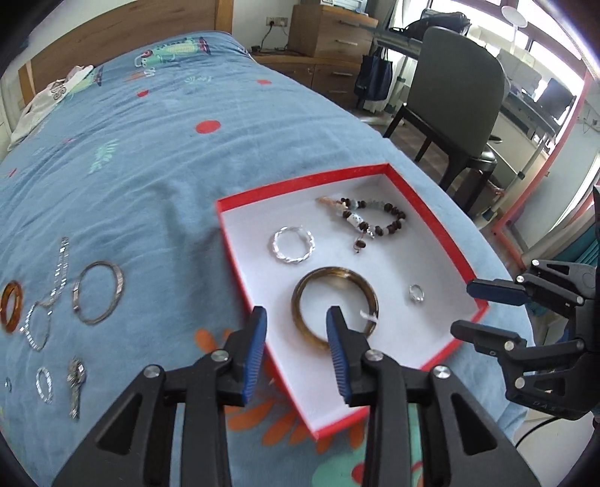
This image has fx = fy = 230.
Prompt: Tell me the distance from the viewpoint to the point at (187, 334). (Unit: m)
Response: Approx. 0.162 m.

Prompt: From the camera's viewpoint, is the chair at (453, 97) closer in than the point at (389, 117)?
Response: Yes.

Prompt: Report the depth value at the white floor at (423, 239). (Unit: m)
Response: Approx. 0.235 m.

